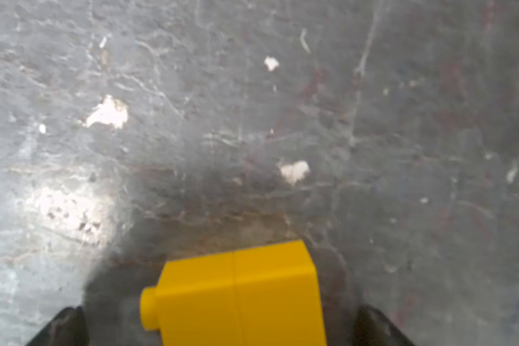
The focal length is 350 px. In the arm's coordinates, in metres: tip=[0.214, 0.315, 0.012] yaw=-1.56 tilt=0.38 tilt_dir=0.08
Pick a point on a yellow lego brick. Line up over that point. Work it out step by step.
Yellow lego brick: at (234, 307)
Going straight down, the gripper lands at: (226, 323)
Offset right in the image ≈ 0.002 m
Offset up in the image ≈ 0.012 m
Image right, in the arm's axes = (cos(yaw), sin(yaw)) = (cos(-1.56), sin(-1.56)) = (0.011, -1.000)
Image up, in the arm's axes = (-sin(yaw), cos(yaw)) = (1.000, 0.011)
Move = offset right * image right + offset up * image up = 0.002 * (0.011, -1.000) + 0.012 * (1.000, 0.011) = (0.012, -0.002) m
Target = tip + move = (0.214, 0.315) + (0.012, -0.002) = (0.226, 0.313) m
Distance to move = sqrt(0.012^2 + (-0.002)^2) = 0.012 m
Lined up already (within 0.02 m)? 0.012 < 0.02, so yes
